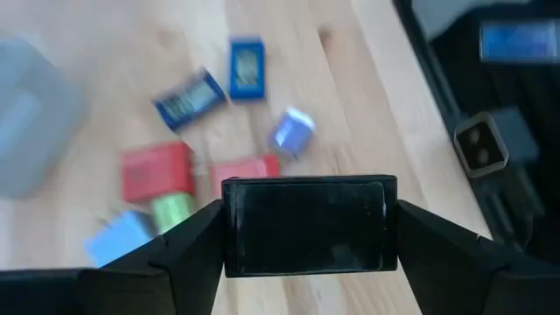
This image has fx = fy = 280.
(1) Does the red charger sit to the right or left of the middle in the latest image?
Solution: left
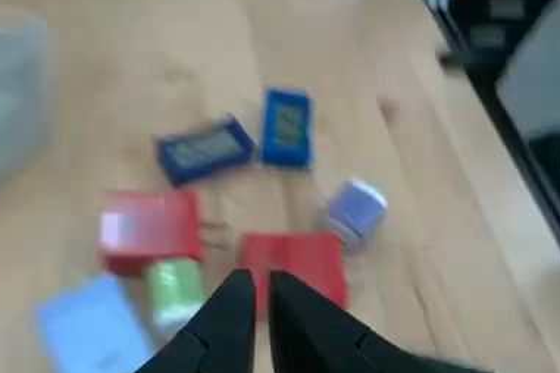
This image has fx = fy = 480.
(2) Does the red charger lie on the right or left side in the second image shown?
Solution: left
